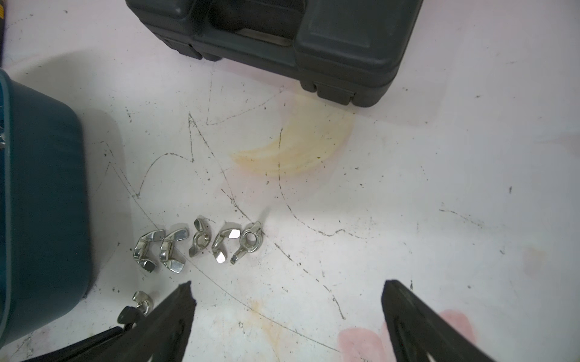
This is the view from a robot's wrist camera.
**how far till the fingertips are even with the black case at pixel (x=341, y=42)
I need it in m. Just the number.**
0.087

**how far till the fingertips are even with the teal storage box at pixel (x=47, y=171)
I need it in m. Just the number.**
0.108

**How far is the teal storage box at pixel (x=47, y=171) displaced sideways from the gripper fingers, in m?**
0.227 to the left

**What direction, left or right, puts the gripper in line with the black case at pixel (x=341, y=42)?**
right

